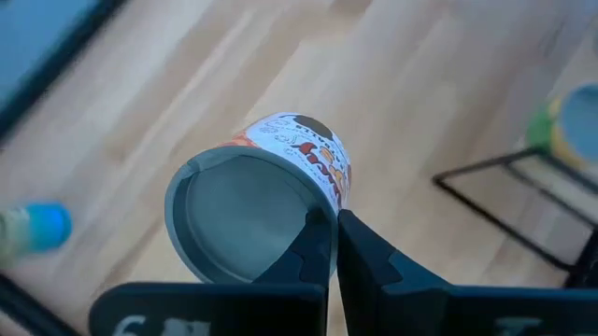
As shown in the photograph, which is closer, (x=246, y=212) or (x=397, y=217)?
(x=246, y=212)

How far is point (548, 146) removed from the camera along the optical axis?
0.235m

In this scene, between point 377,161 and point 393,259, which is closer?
point 393,259

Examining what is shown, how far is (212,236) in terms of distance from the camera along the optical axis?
12.4cm

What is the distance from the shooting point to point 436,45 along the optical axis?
17.15 inches

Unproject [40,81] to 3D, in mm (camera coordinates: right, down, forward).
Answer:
(-349, -120, 400)

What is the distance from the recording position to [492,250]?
39.4 centimetres

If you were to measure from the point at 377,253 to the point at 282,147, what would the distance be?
0.047m

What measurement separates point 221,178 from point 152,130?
338mm

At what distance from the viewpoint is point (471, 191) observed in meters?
0.404

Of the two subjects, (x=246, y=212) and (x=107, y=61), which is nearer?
(x=246, y=212)

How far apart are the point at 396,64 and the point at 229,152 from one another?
394 millimetres

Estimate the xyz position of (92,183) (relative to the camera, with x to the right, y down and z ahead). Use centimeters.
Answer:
(-27.2, 1.6, 39.1)

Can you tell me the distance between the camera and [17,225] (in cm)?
31.8

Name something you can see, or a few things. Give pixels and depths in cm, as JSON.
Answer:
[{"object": "red-and-white can", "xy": [266, 202], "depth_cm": 11.9}]

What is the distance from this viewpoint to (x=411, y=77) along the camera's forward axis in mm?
427

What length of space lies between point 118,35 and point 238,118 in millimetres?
211

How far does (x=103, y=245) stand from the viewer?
1.244 feet
